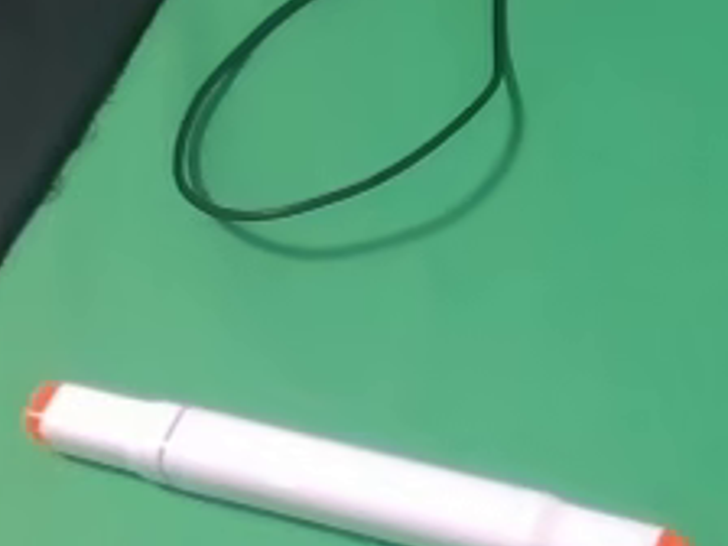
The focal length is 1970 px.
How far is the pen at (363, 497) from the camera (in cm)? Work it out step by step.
Real size ≈ 1.8 cm
Endpoints: (354, 535), (375, 450)
Size in the image = sqrt((375 - 354)^2 + (535 - 450)^2) = 88 px
Distance from the camera = focal length * real size / size in the image = 1970 * 1.8 / 88 = 40.3 cm
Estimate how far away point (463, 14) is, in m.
0.532
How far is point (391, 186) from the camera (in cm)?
49.1
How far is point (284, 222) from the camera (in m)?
0.487
